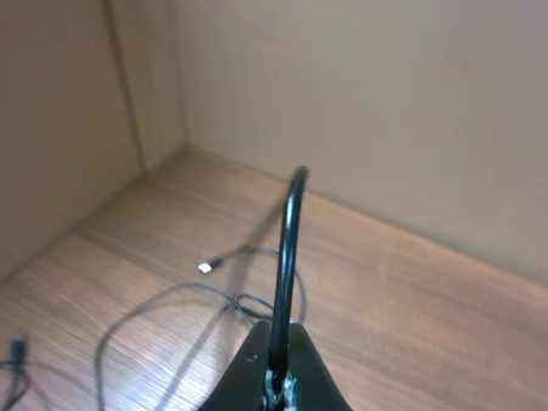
What's the depth of pixel (21, 198) in this frame?
Answer:
Roughly 0.54 meters
What's the depth of pixel (28, 163) in this frame?
Answer:
Roughly 0.53 meters
What's the depth of pixel (533, 277) in this frame?
Answer:
Roughly 0.58 meters
What's the depth of pixel (284, 165) in this frame?
Answer:
Roughly 0.71 meters
